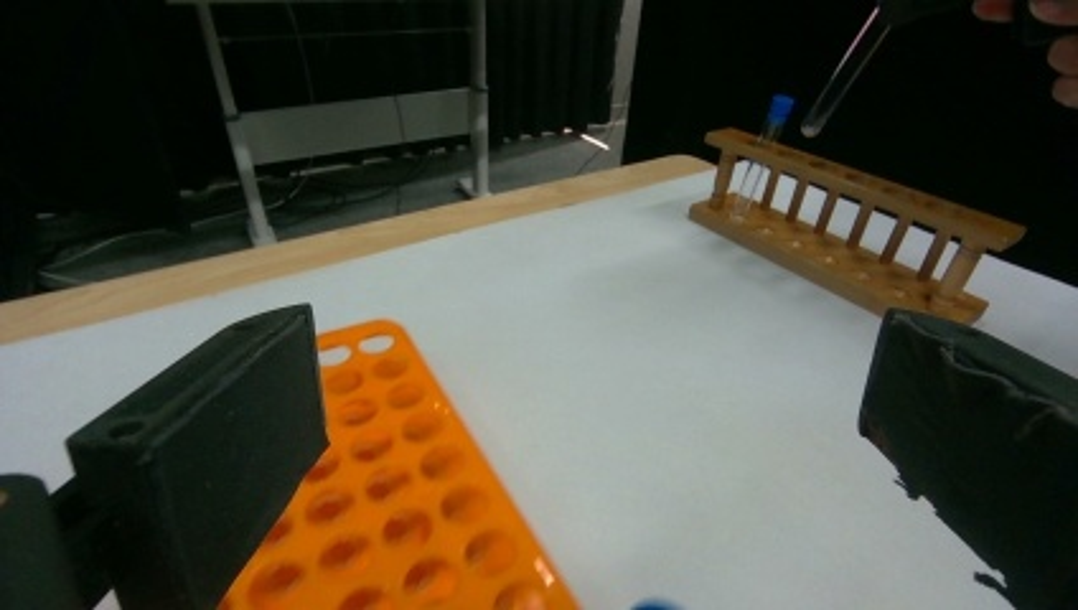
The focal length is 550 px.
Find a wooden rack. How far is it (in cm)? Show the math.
Location: (858, 273)
Edge pixels: (830, 289), (868, 176)
Size in the image = sqrt((868 - 830)**2 + (289 - 176)**2) = 119 px
True size ~ 9.0 cm
Depth = focal length * true size / size in the image = 550 * 9.0 / 119 = 41.6 cm
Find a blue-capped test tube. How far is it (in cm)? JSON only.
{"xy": [779, 110], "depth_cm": 44.9}
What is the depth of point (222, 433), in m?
0.064
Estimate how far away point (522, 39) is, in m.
2.309
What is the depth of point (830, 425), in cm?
32.0
